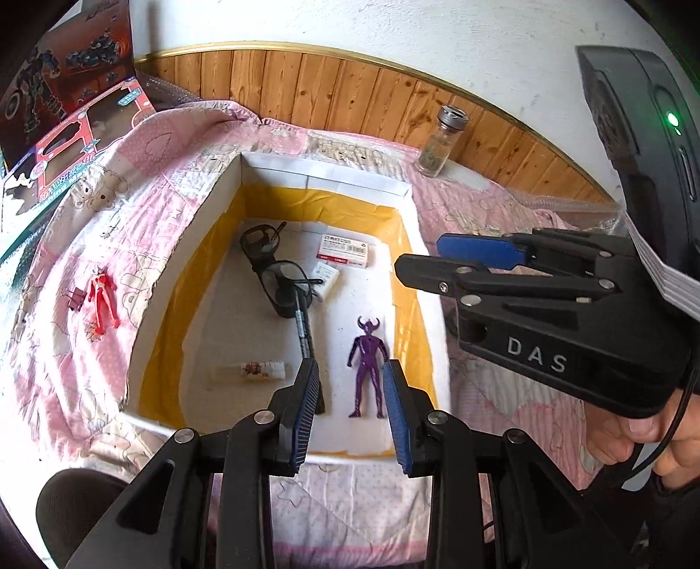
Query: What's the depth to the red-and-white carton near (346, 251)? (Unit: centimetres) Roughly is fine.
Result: About 37 cm
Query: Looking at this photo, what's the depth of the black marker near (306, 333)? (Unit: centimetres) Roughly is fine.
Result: About 29 cm
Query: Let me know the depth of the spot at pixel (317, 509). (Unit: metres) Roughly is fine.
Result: About 0.20 m
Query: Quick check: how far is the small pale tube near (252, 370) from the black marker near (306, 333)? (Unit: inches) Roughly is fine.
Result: About 3 in
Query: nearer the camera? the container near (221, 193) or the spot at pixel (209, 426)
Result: The spot at pixel (209, 426)
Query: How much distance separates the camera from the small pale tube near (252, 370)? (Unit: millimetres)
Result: About 258 mm
